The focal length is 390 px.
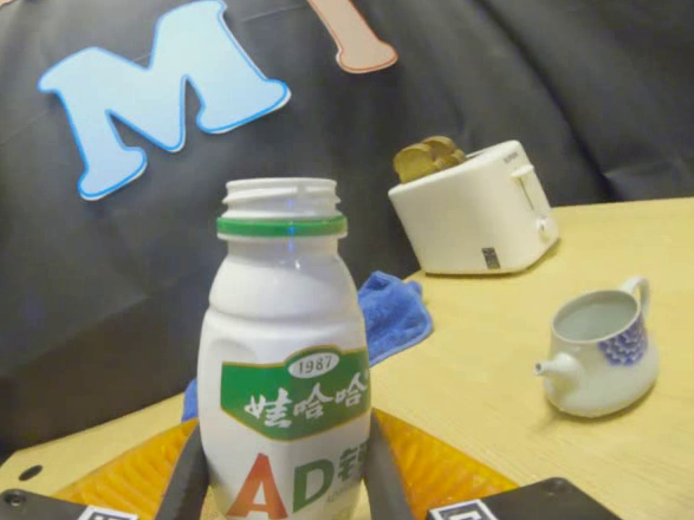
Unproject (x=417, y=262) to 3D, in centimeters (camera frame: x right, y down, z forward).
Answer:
(13.0, 0.6, 67.9)

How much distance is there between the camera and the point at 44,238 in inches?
17.61

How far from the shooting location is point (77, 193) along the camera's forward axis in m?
0.464

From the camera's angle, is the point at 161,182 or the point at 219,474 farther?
the point at 161,182

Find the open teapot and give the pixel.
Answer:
[597, 351]

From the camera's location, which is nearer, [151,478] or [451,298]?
[151,478]

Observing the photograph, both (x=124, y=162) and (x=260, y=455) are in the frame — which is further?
(x=124, y=162)

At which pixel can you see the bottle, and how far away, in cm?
(284, 377), 9.4 cm

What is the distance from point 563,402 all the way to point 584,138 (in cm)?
73.4

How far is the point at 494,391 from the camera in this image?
0.283 metres

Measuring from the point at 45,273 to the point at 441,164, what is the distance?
25.42 inches

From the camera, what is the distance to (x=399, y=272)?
664 mm

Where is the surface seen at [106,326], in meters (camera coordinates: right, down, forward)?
(-0.368, 0.123, 0.493)

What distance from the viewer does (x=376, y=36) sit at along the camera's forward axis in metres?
0.658

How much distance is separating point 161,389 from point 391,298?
41.0 centimetres

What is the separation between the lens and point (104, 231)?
19.02 inches

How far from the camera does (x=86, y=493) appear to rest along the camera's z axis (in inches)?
2.61

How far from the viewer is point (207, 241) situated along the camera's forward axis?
54.1cm
